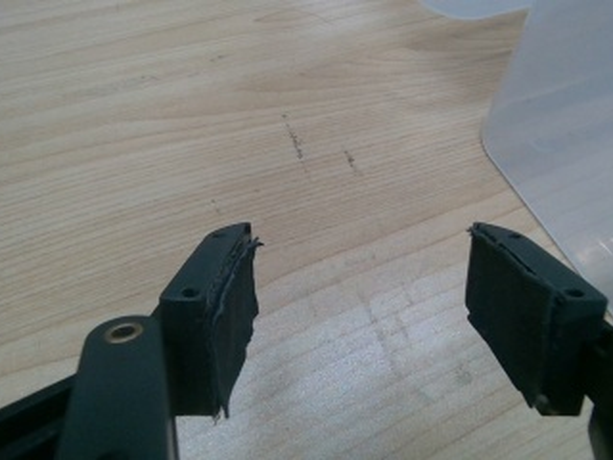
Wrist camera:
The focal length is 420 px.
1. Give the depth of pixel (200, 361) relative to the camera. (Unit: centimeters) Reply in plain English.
The depth is 7.2cm.
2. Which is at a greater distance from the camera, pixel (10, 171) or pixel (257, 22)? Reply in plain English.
Pixel (257, 22) is the more distant one.
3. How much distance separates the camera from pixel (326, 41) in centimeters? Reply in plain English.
Looks like 23.6cm.
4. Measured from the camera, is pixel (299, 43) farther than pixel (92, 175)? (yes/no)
Yes.
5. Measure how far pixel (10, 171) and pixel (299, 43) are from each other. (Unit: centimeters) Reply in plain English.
My estimate is 16.0cm.
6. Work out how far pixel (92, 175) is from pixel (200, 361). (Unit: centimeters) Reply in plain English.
approx 15.0cm
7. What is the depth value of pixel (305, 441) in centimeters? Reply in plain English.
Approximately 13.3cm.
